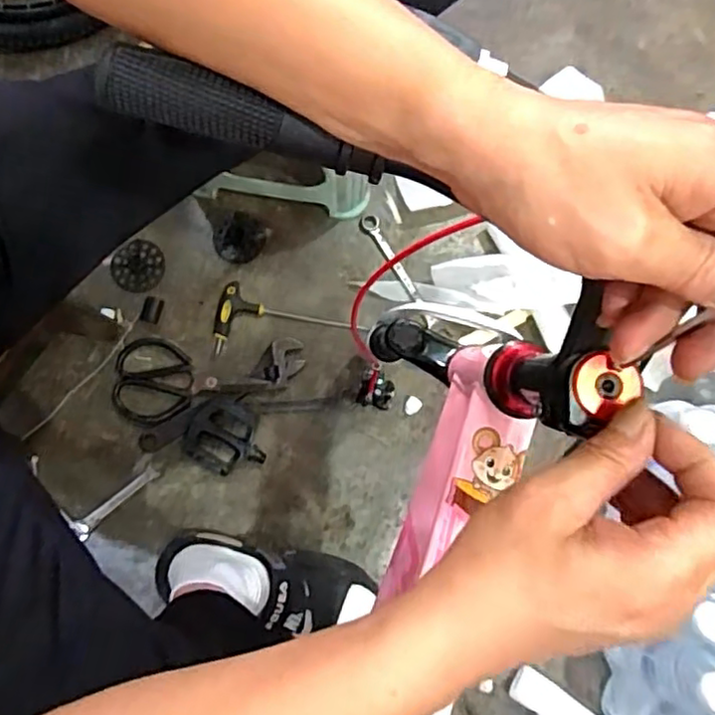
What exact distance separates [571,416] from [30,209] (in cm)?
46.6

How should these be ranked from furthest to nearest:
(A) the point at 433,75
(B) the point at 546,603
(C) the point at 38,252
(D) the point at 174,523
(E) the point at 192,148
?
(D) the point at 174,523
(E) the point at 192,148
(C) the point at 38,252
(B) the point at 546,603
(A) the point at 433,75

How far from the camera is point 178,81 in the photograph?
10.69 inches

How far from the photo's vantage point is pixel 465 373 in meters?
0.515

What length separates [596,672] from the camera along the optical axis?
2.837ft

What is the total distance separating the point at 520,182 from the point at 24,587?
0.369 metres

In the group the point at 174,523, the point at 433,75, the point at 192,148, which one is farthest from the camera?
the point at 174,523

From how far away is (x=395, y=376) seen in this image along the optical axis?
0.883 metres

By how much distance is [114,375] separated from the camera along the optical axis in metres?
0.857

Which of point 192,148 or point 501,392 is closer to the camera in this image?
point 501,392

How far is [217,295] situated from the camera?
2.905 ft

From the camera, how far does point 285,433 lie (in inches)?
34.32

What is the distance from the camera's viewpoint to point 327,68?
239mm

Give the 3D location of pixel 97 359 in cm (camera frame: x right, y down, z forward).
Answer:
(-36.2, 0.0, 86.1)

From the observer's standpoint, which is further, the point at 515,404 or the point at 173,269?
the point at 173,269

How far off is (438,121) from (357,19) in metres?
0.051

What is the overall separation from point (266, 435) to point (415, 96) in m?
0.681

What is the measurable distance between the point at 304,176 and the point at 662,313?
0.725 m

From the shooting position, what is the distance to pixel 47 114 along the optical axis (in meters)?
0.512

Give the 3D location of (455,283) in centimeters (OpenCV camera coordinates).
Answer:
(13.4, -10.7, 90.0)

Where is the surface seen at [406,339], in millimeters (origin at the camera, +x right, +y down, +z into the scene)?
(41, -19, 568)

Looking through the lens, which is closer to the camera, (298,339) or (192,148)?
(192,148)

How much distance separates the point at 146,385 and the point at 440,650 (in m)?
0.671
